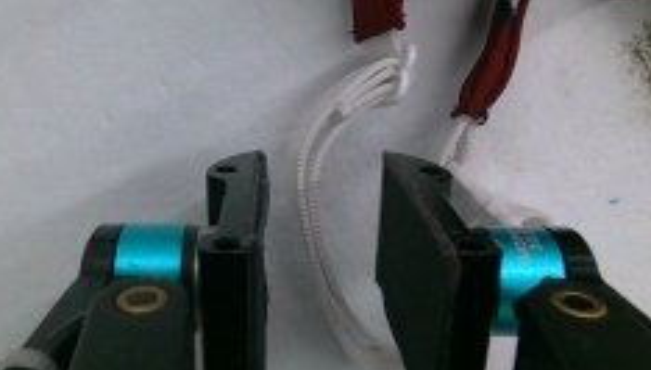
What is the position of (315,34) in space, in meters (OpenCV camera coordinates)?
(-0.002, -0.030, 0.121)

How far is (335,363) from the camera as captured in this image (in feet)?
0.40

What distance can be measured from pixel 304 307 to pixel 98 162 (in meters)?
0.05

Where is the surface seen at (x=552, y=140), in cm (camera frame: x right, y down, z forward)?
(4.6, -0.9, 12.8)

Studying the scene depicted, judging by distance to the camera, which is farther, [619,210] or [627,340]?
[619,210]

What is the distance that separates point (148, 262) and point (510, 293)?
46 millimetres

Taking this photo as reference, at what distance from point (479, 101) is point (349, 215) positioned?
0.03 metres

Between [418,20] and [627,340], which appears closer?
[627,340]

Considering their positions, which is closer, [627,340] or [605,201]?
[627,340]

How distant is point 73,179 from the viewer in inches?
4.48

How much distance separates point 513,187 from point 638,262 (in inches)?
1.20

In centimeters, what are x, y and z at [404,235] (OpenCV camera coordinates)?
(1.1, 0.7, 8.8)

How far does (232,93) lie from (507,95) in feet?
0.18

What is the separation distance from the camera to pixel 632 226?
0.13m

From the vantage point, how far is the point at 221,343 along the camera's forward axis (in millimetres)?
72

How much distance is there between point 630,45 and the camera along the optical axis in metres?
0.13

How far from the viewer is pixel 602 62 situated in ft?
0.42

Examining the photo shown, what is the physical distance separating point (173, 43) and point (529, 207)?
7.9 centimetres

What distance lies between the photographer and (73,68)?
0.11 meters

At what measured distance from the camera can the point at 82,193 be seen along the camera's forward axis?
0.11m

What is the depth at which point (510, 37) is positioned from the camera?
112 mm
